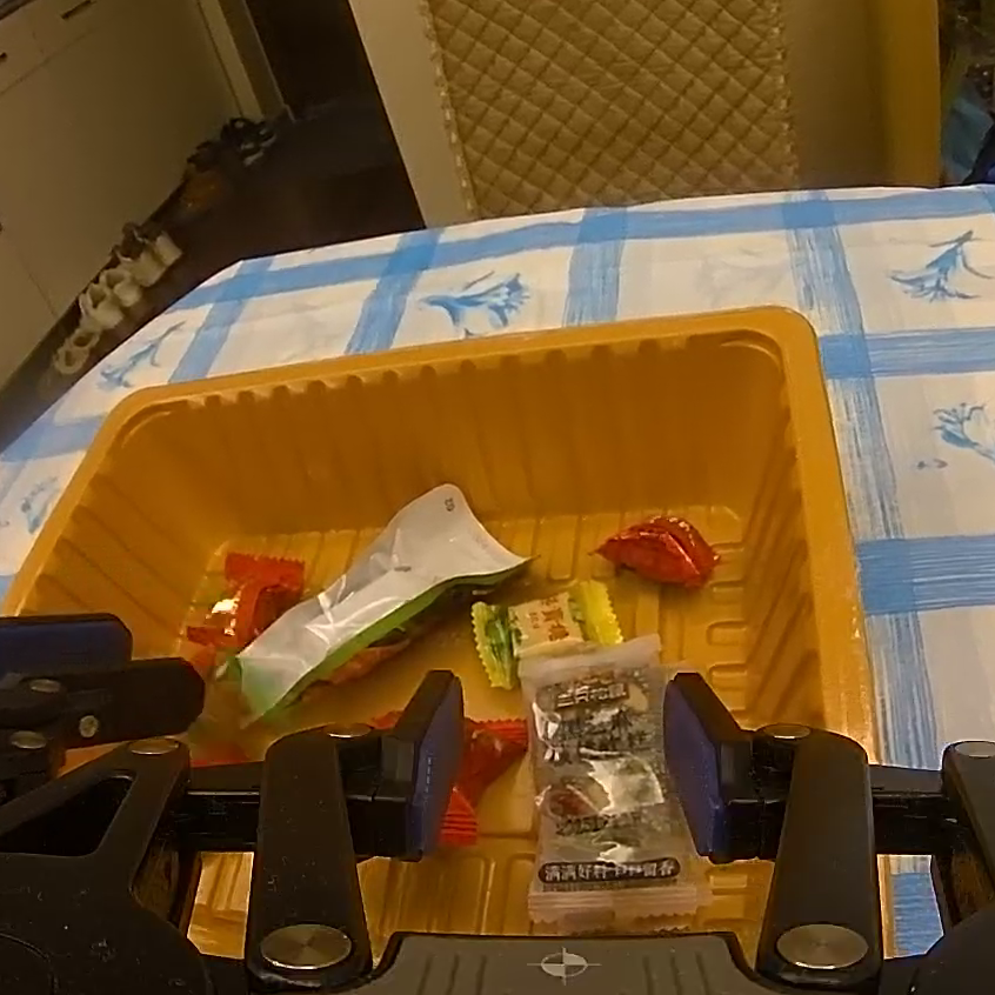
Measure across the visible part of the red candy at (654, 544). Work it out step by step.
Real span ≈ 3.3 cm
Endpoints: (621, 531), (715, 569)
Apparent span = √((715 − 621)² + (569 − 531)²) = 101 px
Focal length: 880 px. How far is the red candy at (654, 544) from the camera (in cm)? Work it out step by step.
Depth = focal length × real span / apparent span = 880 × 3.3 / 101 = 28.8 cm
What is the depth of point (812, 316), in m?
0.380
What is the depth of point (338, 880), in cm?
6.6
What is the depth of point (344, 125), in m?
2.809
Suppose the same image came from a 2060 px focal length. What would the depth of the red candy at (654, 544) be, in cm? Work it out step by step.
Depth = focal length × real span / apparent span = 2060 × 3.3 / 101 = 67.3 cm
